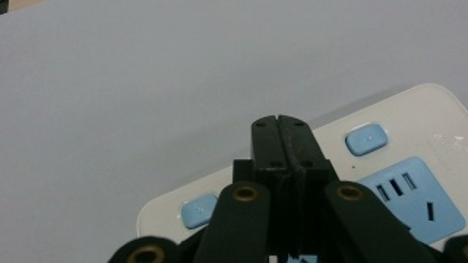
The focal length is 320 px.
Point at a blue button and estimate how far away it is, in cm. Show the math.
Position in the image: (366, 138)
Edges: (348, 147), (384, 131)
Span in pixels = √((384 − 348)² + (147 − 131)²) = 39 px
Physical span ≈ 1.9 cm
Distance = focal length × physical span / span in pixels = 320 × 1.9 / 39 = 15.6 cm
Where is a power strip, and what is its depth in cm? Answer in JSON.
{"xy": [410, 146], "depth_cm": 14.5}
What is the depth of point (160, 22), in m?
0.249
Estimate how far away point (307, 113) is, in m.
0.195
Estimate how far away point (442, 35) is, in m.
0.206
